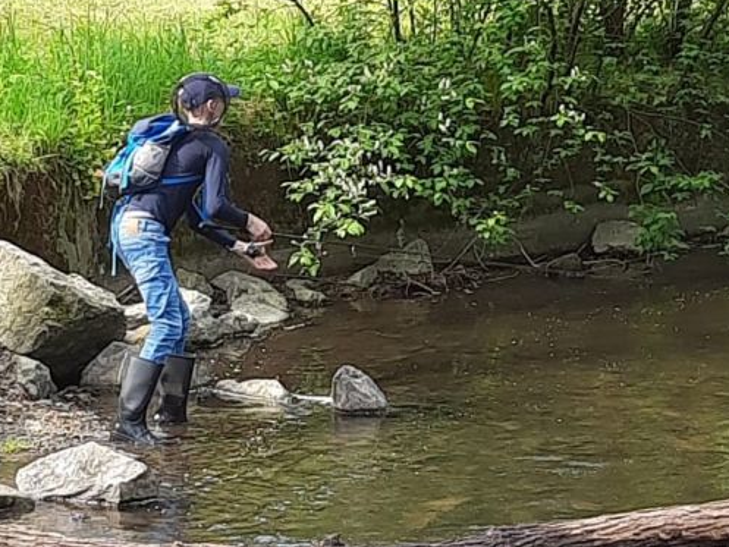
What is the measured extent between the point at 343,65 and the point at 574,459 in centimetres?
415

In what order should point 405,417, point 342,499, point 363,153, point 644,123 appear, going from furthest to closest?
point 644,123, point 363,153, point 405,417, point 342,499

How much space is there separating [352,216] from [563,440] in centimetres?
356

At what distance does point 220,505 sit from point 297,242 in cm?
485

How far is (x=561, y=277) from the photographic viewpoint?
1353 centimetres

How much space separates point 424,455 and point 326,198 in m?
3.12

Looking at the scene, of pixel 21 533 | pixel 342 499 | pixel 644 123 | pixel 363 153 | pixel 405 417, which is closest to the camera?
pixel 21 533

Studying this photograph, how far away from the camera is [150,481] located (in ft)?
27.2

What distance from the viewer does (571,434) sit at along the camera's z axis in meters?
9.49

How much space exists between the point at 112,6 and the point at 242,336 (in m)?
5.39

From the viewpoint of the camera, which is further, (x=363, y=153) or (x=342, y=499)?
(x=363, y=153)

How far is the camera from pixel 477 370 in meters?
10.8

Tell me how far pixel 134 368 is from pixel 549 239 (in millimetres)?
5418

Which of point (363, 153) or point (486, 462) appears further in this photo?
point (363, 153)

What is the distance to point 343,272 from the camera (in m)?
13.1

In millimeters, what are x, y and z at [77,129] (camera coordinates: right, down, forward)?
(-1964, -983, 11698)

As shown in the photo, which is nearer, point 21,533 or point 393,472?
point 21,533

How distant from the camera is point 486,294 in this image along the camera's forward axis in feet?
42.6

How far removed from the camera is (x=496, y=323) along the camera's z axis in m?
12.1

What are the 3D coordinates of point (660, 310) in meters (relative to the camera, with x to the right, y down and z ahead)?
(2.12, 0.26, 12.55)

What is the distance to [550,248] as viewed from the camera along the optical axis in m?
14.0

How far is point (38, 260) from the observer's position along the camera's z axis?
10.4 meters

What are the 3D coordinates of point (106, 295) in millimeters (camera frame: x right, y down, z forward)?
(-1580, 135, 10495)
